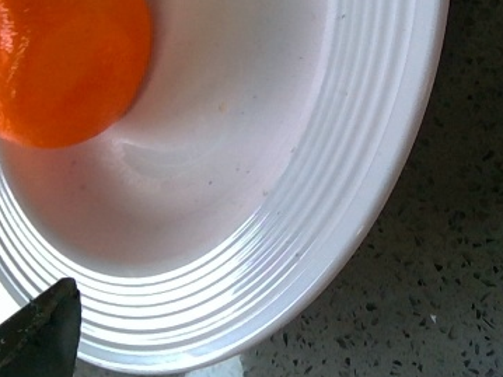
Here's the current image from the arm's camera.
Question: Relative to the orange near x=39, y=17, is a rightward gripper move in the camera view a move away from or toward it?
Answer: away from

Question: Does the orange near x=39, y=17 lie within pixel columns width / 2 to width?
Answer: no

